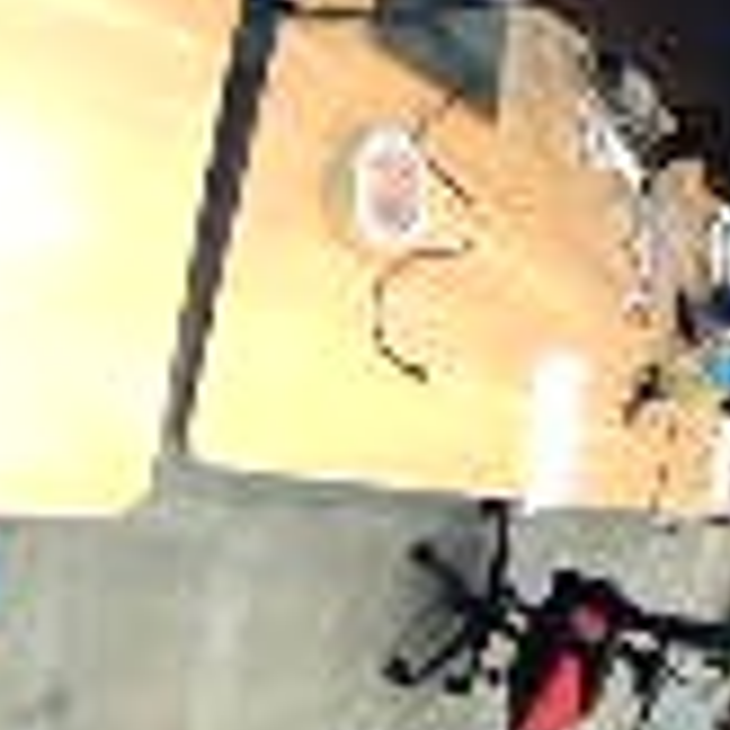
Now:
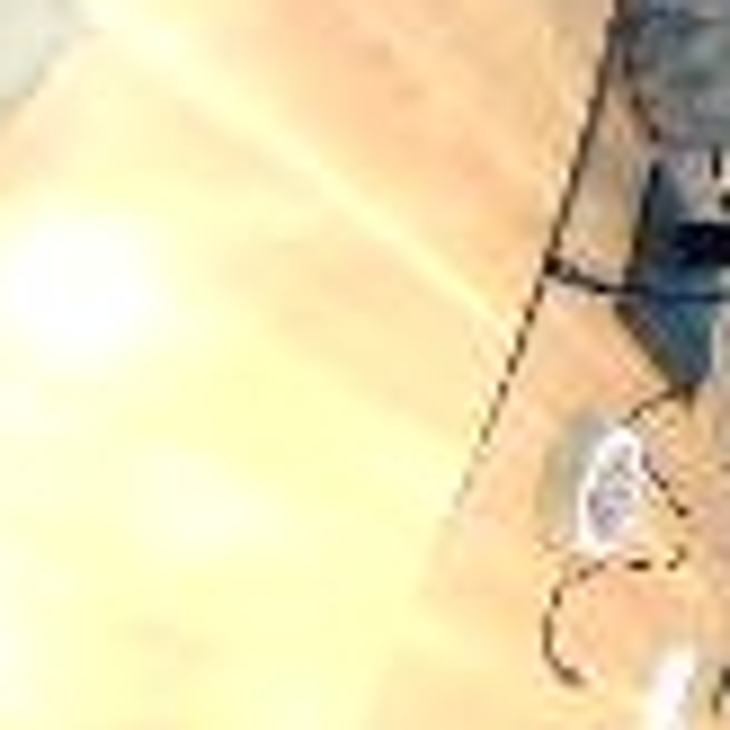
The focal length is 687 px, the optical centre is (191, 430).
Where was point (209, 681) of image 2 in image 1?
[6, 350]
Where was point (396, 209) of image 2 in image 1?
out of view
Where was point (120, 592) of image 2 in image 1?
out of view
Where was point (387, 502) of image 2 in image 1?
[130, 200]
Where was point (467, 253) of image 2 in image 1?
out of view
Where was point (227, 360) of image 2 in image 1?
out of view
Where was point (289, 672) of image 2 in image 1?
[77, 340]
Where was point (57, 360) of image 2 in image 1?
out of view
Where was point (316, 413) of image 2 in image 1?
[41, 138]
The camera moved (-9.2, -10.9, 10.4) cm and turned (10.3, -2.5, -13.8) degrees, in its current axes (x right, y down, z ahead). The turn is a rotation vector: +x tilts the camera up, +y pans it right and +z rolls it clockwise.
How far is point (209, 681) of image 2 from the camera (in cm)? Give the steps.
Same point in image 1: (6, 350)
Lens distortion: too large to triangulate
Estimated depth ≈ 29.3 cm
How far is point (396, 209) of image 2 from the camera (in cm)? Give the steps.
Same point in image 1: out of view, so can't triangulate
Estimated depth ≈ 32.3 cm
